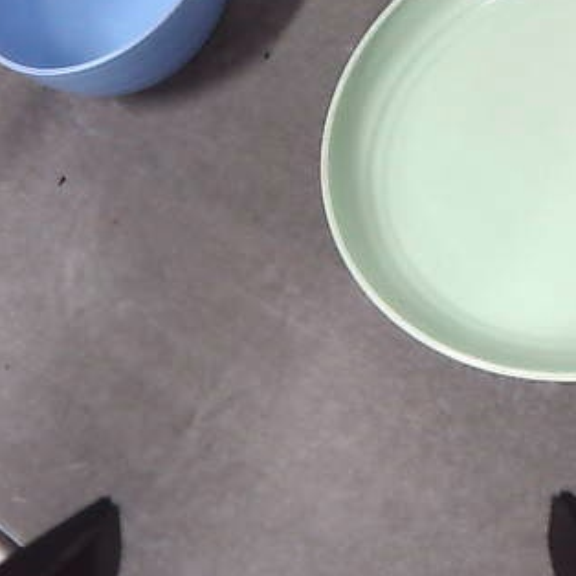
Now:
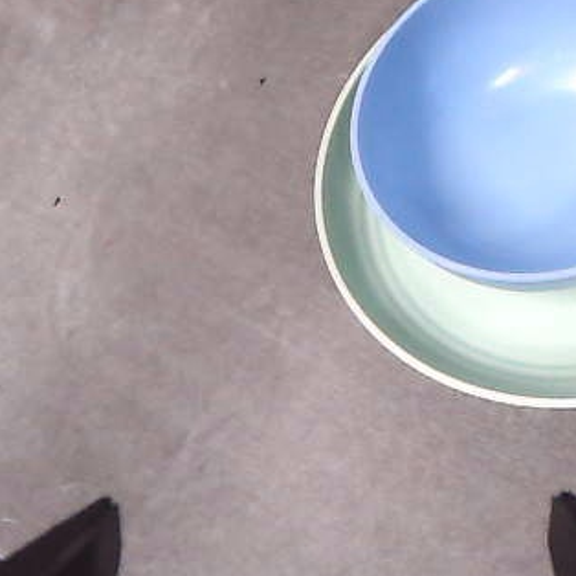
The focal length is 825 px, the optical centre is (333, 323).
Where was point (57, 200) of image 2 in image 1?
[62, 179]
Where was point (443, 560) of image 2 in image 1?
[452, 536]
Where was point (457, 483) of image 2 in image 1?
[467, 459]
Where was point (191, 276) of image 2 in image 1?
[197, 254]
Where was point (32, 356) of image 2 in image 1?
[39, 336]
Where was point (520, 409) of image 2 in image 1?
[529, 384]
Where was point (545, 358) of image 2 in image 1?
[555, 333]
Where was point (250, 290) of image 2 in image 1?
[257, 268]
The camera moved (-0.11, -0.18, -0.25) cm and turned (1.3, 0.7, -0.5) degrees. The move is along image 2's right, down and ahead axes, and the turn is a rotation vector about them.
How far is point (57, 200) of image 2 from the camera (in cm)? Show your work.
In image 1: (62, 179)
Lens distortion: small
With the camera's turn undone = (62, 179) rotated by (-1.3, -0.7, 0.5) degrees = (53, 195)
Parallax in y = 195 - 200 = -5 px, too small to triangulate
Depth by eye ≈ 42.5 cm
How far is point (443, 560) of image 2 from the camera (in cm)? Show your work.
In image 1: (452, 536)
Lens distortion: small
With the camera's turn undone = (452, 536) rotated by (-1.3, -0.7, 0.5) degrees = (440, 557)
Parallax in x = 440 - 443 = -3 px, too small to triangulate
Depth by eye ≈ 31.2 cm
